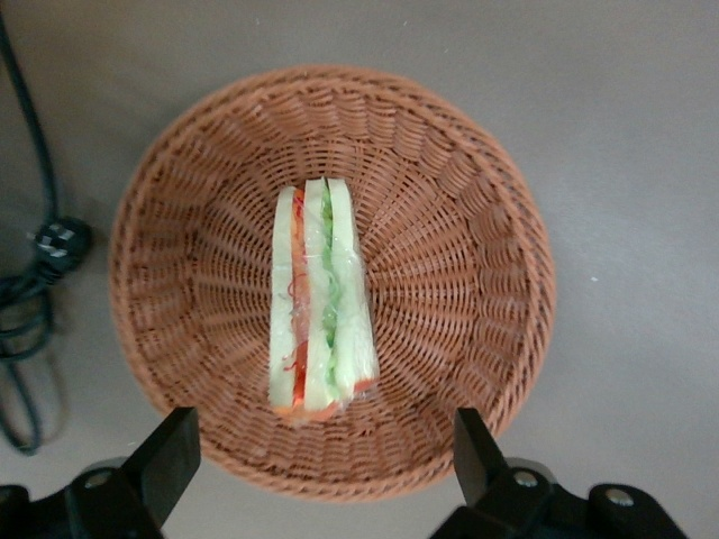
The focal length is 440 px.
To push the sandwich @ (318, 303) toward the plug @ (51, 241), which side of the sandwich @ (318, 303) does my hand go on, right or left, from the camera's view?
right

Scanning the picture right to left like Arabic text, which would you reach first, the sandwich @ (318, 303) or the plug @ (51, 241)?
the sandwich

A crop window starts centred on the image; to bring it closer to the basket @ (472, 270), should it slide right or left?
right

